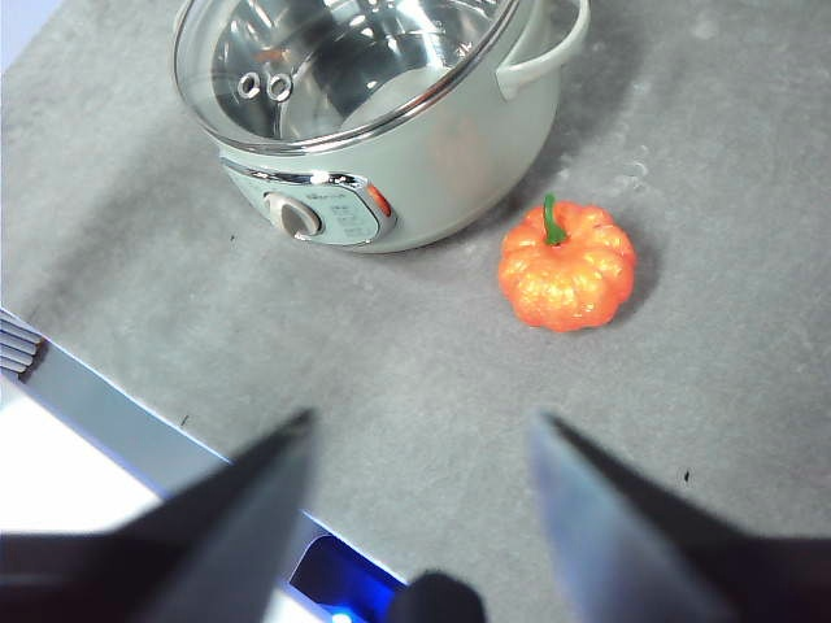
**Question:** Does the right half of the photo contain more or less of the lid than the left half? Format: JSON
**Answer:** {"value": "less"}

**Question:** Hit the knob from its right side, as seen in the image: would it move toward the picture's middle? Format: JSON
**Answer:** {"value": "no"}

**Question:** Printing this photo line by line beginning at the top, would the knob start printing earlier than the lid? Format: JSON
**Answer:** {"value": "no"}

